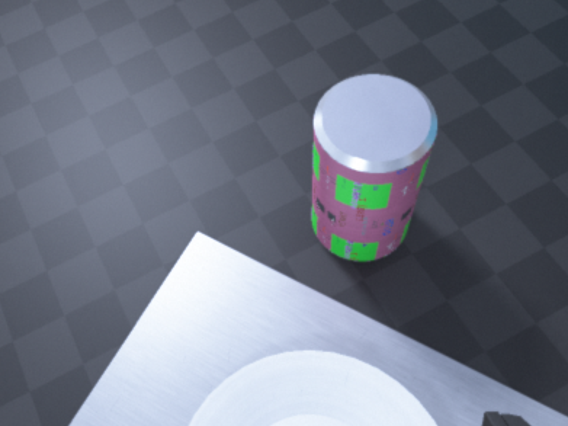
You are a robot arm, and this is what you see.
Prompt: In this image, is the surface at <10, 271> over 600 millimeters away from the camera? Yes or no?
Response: no

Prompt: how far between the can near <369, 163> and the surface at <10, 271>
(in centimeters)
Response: 27.3 centimeters

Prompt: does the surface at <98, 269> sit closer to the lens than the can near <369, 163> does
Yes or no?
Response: no

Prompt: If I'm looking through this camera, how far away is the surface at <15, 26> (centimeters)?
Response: 57.0 centimeters

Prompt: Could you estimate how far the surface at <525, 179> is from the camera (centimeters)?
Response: 48.0 centimeters

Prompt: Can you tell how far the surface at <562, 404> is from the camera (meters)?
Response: 0.407 meters

